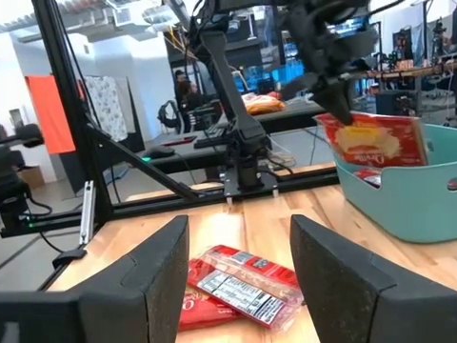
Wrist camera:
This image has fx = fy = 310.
How far past the fingertips, in the pointing direction, is the tub at (445,194)?
[A] 14.3 cm
[B] 8.0 cm
[C] 25.4 cm
[D] 45.1 cm
[C]

Is the tub at (445,194) positioned to the left or right of the gripper in this frame?
[A] left
[B] right
[B]

